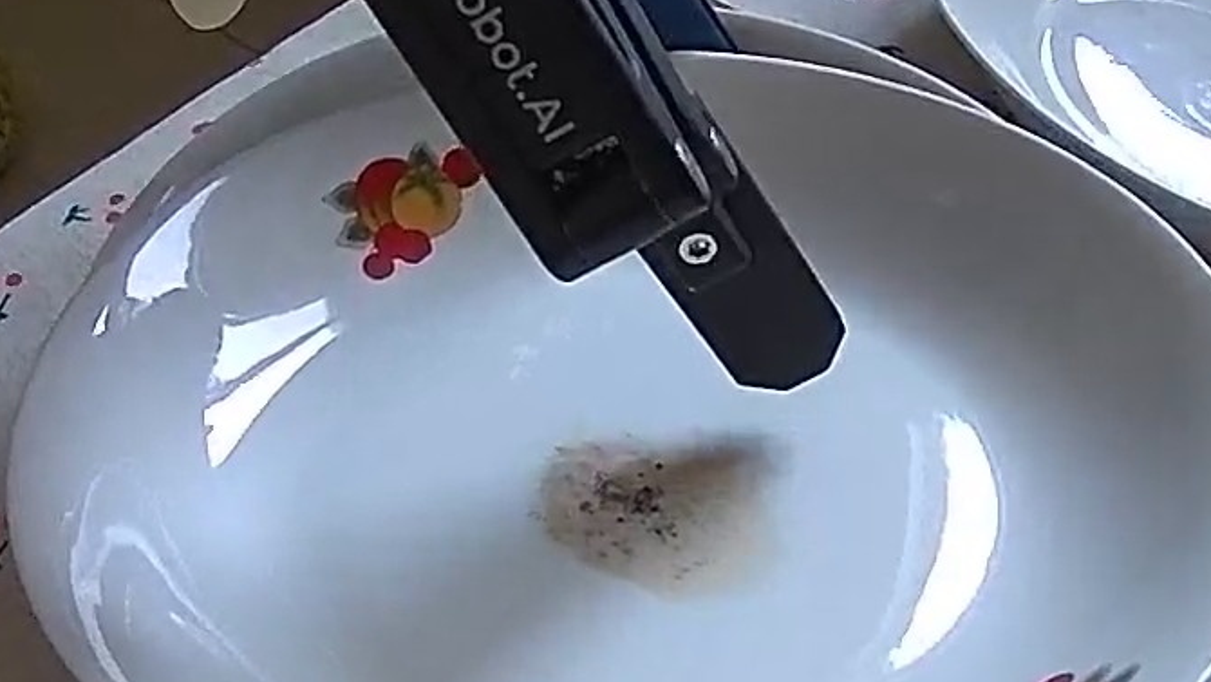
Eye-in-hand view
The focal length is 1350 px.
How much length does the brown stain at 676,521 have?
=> 30 millimetres
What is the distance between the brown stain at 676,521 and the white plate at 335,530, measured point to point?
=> 43 millimetres
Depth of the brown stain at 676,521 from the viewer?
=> 171 millimetres
